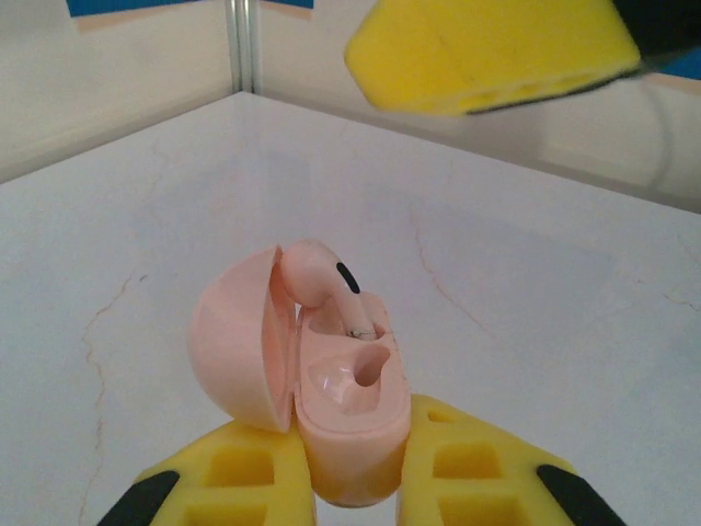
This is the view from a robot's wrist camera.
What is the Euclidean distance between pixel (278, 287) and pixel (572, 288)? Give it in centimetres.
approx. 35.0 cm
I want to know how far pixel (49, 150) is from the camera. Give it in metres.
approx. 0.495 m
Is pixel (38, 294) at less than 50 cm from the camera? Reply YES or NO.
YES
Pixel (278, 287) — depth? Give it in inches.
approx. 3.5 in
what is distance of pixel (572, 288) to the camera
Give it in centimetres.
approx. 37.1 cm
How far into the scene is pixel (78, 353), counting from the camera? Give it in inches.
approx. 11.0 in
